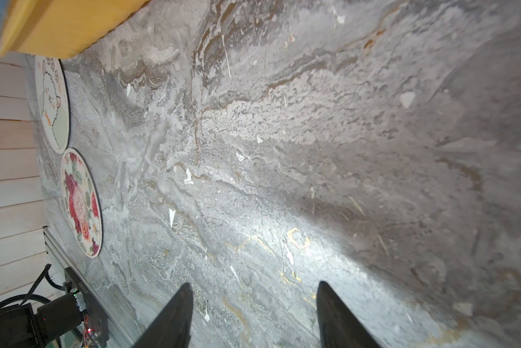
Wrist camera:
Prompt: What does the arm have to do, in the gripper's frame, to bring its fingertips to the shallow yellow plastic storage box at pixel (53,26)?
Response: Left: 7 inches / up: 5 inches / forward: 6 inches.

